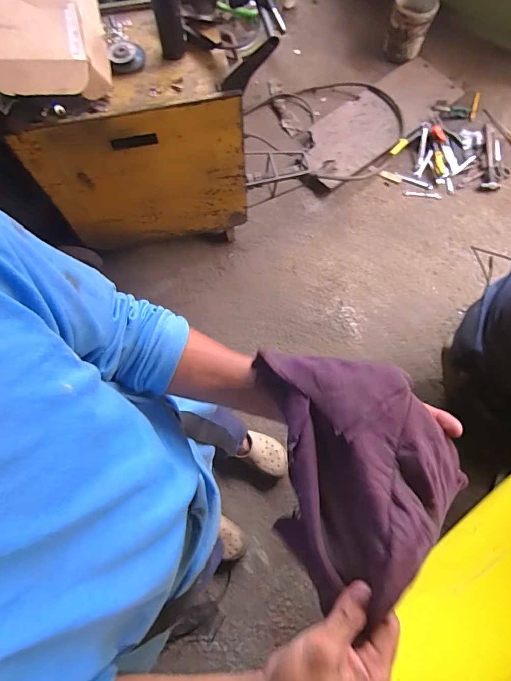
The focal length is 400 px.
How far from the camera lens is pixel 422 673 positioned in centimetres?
44.1

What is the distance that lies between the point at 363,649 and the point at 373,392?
0.599 feet

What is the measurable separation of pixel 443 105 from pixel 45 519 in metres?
2.200

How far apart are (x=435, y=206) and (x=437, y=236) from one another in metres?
0.155

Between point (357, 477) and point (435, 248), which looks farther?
point (435, 248)

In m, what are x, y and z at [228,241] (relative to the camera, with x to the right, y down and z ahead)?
(-0.106, -0.407, 1.617)

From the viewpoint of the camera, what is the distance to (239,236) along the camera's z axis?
5.311 feet

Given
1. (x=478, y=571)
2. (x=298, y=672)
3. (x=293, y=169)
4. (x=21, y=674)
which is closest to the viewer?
(x=21, y=674)

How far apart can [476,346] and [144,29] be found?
1.247 metres

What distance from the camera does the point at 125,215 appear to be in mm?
1308

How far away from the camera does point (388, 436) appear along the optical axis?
0.326 meters

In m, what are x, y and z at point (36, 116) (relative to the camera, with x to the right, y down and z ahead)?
(-0.524, -0.542, 0.956)

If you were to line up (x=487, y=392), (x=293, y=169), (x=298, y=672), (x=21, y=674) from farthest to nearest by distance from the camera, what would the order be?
(x=293, y=169) > (x=487, y=392) > (x=298, y=672) > (x=21, y=674)

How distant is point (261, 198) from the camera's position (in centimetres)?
157.8

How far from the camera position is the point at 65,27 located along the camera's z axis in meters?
0.903

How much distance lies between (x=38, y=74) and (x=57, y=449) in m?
0.911

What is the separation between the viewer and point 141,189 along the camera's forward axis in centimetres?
121.3

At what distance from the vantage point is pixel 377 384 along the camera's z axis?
348 millimetres

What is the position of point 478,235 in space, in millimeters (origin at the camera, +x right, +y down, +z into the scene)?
(906, -432, 1605)

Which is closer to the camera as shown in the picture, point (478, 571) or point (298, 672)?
point (298, 672)

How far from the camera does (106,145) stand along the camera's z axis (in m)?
1.028

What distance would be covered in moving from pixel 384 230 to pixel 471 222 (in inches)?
14.25

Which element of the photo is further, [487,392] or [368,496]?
[487,392]
